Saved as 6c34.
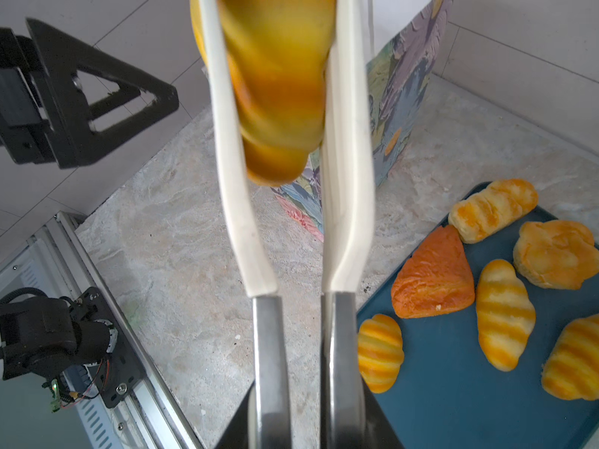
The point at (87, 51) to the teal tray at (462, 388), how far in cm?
47.4 cm
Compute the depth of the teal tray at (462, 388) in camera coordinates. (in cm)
31.4 cm
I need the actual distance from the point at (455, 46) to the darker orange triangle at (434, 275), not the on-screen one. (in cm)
40.6 cm
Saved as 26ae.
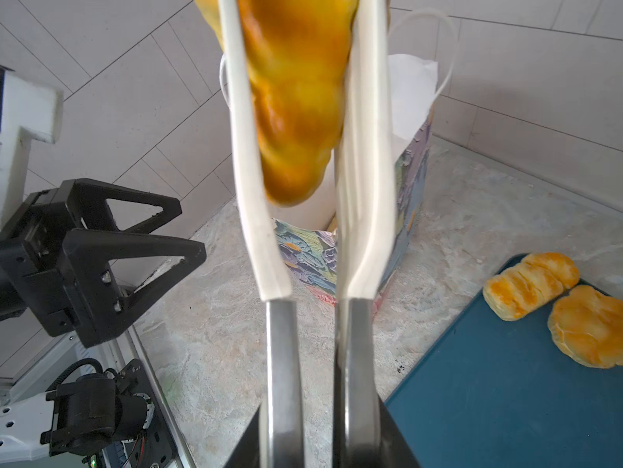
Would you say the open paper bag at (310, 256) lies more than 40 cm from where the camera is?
nope
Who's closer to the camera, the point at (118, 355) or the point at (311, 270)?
the point at (311, 270)
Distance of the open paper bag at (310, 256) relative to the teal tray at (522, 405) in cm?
32.4 cm
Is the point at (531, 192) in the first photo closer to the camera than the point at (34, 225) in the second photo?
nope
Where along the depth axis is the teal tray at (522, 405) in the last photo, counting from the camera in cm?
31.3 cm
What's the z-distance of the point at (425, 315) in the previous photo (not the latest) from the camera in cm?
34.3 cm
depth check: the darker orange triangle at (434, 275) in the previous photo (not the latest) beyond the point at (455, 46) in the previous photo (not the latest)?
nope
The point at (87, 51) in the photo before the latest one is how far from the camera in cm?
15.2 cm
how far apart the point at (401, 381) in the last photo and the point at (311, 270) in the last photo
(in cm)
20.4 cm
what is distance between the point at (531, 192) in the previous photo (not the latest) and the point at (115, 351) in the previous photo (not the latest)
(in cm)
67.9 cm
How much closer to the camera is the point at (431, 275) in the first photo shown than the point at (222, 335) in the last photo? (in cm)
15.9 cm
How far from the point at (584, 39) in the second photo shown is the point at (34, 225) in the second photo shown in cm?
57.7 cm
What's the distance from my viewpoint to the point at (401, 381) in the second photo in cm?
36.0 cm
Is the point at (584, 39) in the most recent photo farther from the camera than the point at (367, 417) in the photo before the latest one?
yep
